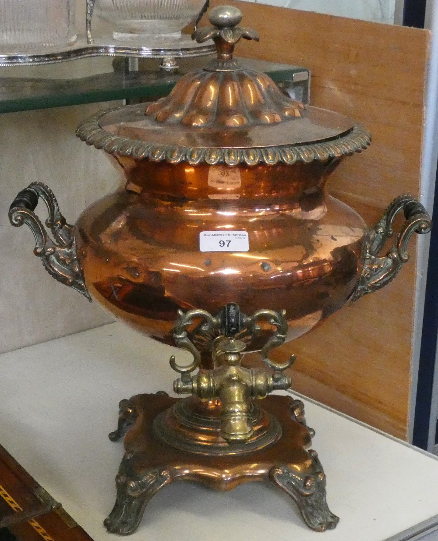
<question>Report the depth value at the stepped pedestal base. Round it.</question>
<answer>Around 1.04 m.</answer>
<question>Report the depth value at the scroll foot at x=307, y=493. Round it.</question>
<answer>Around 1.03 m.</answer>
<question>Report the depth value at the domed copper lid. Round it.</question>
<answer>Around 0.98 m.</answer>
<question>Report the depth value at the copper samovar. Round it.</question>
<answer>Around 0.95 m.</answer>
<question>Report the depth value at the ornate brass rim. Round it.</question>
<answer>Around 0.93 m.</answer>
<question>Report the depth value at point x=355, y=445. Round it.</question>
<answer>Around 1.18 m.</answer>
